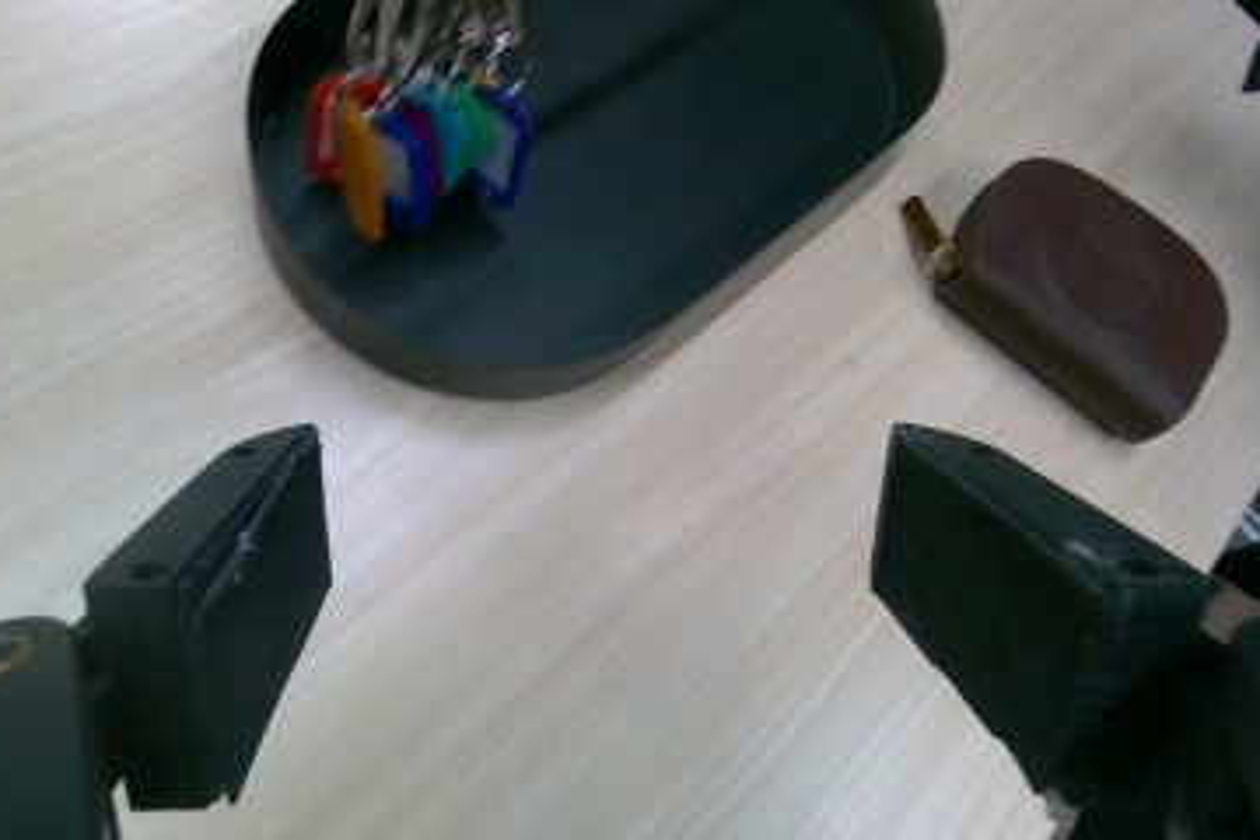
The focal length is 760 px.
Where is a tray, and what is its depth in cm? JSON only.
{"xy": [715, 106], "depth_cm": 30.0}
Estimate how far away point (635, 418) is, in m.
0.248
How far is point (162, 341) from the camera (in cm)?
21.8
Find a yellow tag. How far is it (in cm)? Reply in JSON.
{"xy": [362, 166], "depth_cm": 21.6}
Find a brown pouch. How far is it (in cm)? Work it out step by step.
Pixel: (1072, 278)
Edge pixels: (974, 200), (1202, 380)
Apparent span = sqrt((1202 - 974)^2 + (380 - 200)^2) = 290 px
Real span: about 10.6 cm
Depth = focal length * real span / apparent span = 760 * 10.6 / 290 = 27.8 cm
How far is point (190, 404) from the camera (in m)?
0.214
